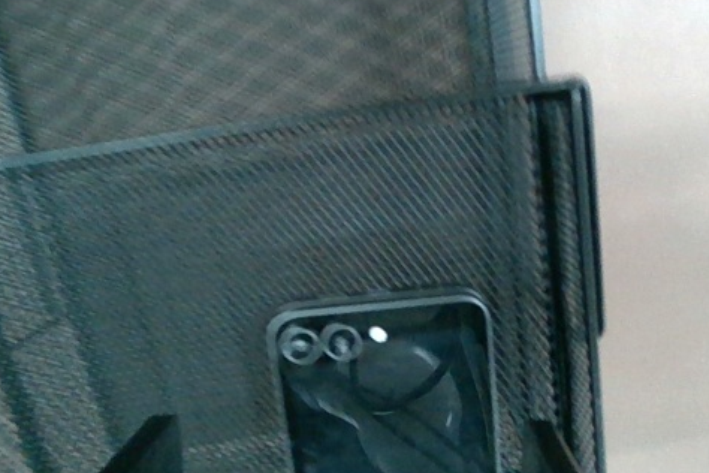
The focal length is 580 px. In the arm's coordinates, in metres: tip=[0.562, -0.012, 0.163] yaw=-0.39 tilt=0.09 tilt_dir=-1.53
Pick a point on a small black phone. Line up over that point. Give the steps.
Small black phone: at (389, 413)
Where the gripper would land: (358, 388)
Gap right in the image ~ 0.010 m
Gap up in the image ~ -0.009 m
Image right, in the arm's axes = (cos(yaw), sin(yaw)) = (cos(-0.39), sin(-0.39)) = (0.925, -0.380)
Image up, in the arm's axes = (-sin(yaw), cos(yaw)) = (0.380, 0.925)
Move = gap right * image right + gap up * image up = 0.010 * (0.925, -0.380) + (-0.009) * (0.380, 0.925) = (0.006, -0.012) m
Target = tip + move = (0.562, -0.012) + (0.006, -0.012) = (0.568, -0.024) m
Length of the move = sqrt(0.006**2 + (-0.012)**2) = 0.013 m
Lined up before the move (within 0.02 m)? 0.013 < 0.02, so yes
